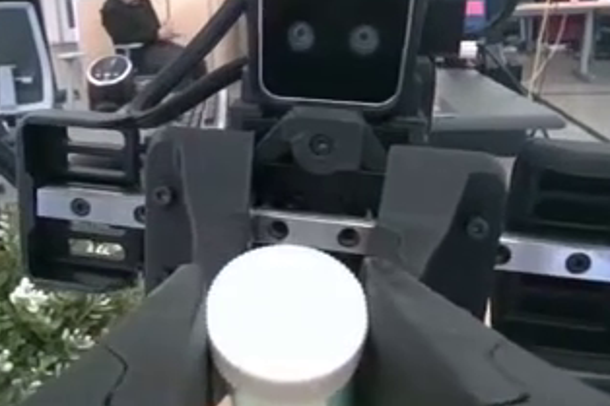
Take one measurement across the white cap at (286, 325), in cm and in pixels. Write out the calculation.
Physical size ~ 2.6 cm
Endpoints: (286, 245), (286, 399)
Size in pixels = 399 - 245 = 154 px
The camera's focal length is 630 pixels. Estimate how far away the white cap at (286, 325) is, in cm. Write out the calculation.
Distance from the camera = focal length * physical size / size in pixels = 630 * 2.6 / 154 = 10.6 cm
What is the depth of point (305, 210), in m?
0.185
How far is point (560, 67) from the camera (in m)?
5.155
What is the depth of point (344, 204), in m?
0.184
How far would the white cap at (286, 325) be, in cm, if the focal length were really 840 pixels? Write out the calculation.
Distance from the camera = focal length * physical size / size in pixels = 840 * 2.6 / 154 = 14.2 cm
